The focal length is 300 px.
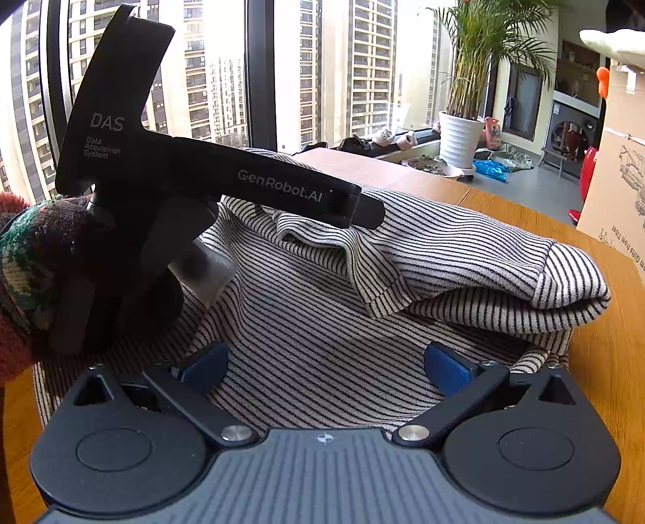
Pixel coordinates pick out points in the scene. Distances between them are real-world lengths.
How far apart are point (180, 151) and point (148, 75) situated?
0.037m

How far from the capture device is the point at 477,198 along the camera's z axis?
1.115ft

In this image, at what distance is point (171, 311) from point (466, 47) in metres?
2.138

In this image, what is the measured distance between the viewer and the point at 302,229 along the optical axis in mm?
188

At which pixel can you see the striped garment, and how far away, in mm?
[464,258], 143 mm

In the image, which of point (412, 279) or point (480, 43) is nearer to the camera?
point (412, 279)

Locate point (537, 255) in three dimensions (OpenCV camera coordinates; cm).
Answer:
(11.0, -0.9, 12.7)

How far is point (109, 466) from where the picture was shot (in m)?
0.037

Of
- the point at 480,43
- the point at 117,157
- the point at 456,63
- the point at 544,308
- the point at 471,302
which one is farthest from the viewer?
the point at 456,63

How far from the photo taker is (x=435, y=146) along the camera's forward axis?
74.52 inches

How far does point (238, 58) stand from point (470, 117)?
4.989 ft

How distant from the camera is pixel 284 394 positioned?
0.133 metres

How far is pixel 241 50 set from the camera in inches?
31.99

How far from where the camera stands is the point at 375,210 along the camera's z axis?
0.150 meters

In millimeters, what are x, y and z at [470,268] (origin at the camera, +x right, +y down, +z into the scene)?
(72, -3, 138)

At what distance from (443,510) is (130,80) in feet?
0.505

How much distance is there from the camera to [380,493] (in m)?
0.039

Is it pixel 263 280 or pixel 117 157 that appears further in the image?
pixel 263 280
